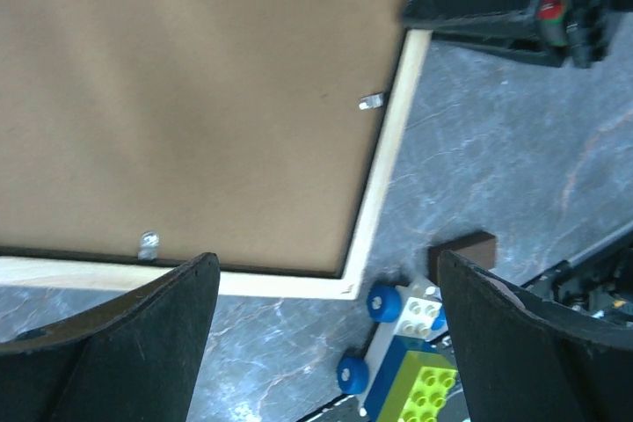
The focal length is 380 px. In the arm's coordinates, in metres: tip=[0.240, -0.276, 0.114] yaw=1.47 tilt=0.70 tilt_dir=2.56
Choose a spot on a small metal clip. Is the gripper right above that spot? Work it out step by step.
Small metal clip: pixel (151, 239)
Going straight down, the gripper lands at: (271, 203)
Gap right in the image ≈ -0.070 m
Gap up in the image ≈ -0.014 m
Image right, in the arm's axes = (cos(yaw), sin(yaw)) = (cos(1.47), sin(1.47)) = (0.101, 0.995)
Image up, in the arm's axes = (-sin(yaw), cos(yaw)) = (-0.995, 0.101)
Move = gap right × image right + gap up × image up = -0.070 × (0.101, 0.995) + (-0.014) × (-0.995, 0.101) = (0.007, -0.071) m
Goal = tip + move = (0.240, -0.276) + (0.007, -0.071) = (0.247, -0.347) m
Distance to move = √(0.007² + (-0.071)²) = 0.071 m
Lined up (within 0.02 m)? 0.071 ≥ 0.02, so no
